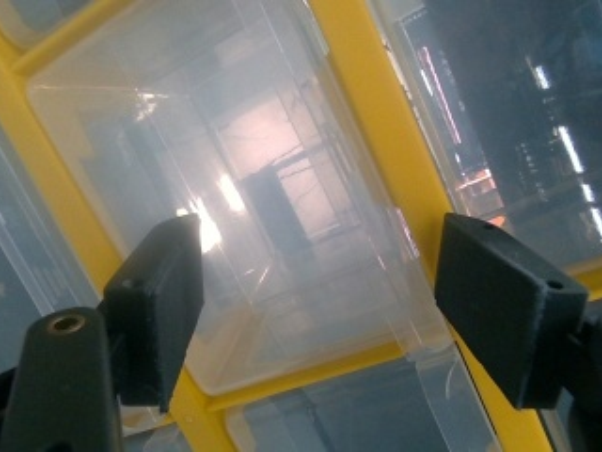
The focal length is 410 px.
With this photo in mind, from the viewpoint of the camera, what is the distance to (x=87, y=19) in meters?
0.107

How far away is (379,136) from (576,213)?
0.365 ft

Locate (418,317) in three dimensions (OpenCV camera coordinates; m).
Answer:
(0.032, 0.025, 0.115)

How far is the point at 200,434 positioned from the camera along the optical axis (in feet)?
0.446

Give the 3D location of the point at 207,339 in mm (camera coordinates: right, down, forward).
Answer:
(-31, 38, 134)

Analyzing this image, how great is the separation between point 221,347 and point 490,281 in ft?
0.294

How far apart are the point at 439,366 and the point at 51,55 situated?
14.0cm

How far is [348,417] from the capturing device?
20.5 centimetres

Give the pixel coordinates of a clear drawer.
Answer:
(260, 189)

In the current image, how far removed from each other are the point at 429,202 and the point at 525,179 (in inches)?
3.46

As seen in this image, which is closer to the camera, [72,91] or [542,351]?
[542,351]

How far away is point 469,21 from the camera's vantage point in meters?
0.161

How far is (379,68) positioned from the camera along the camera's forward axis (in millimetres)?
98

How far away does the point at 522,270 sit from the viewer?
0.069 metres

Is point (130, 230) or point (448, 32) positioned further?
point (448, 32)

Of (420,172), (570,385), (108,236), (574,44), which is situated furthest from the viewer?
(574,44)

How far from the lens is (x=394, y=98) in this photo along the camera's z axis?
3.90 inches

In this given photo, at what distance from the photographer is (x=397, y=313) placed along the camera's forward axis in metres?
0.117
